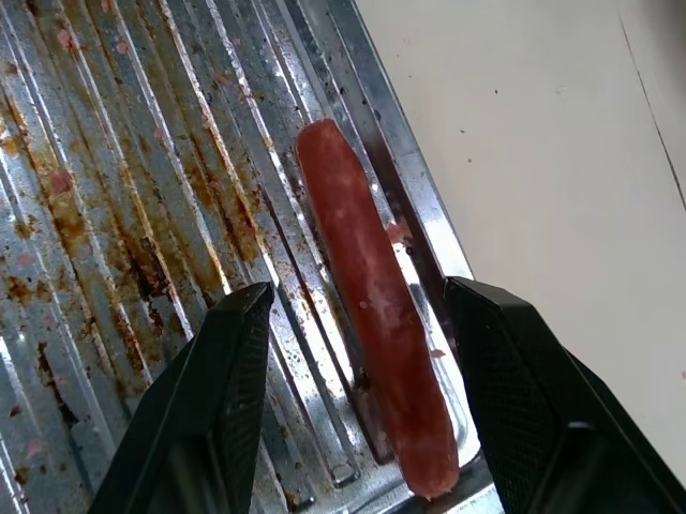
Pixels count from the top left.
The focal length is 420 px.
In the depth comparison of the spot at pixel x=538, y=170 and the sausage seen at x=370, y=311, the closer one is the sausage seen at x=370, y=311.
The distance from the camera to the spot at pixel x=214, y=462 is 0.060m.
From the camera's viewpoint, the farther of the spot at pixel x=453, y=131 and the spot at pixel x=383, y=482 is the spot at pixel x=453, y=131.
Measured from the camera, the spot at pixel x=400, y=155 is 0.132m away.
The spot at pixel x=313, y=44 sits 0.138m from the camera.
The distance of the spot at pixel x=383, y=482 from the spot at pixel x=214, y=462 is about 0.077m.
The estimated depth of the spot at pixel x=545, y=208 from the camera is 0.157m.
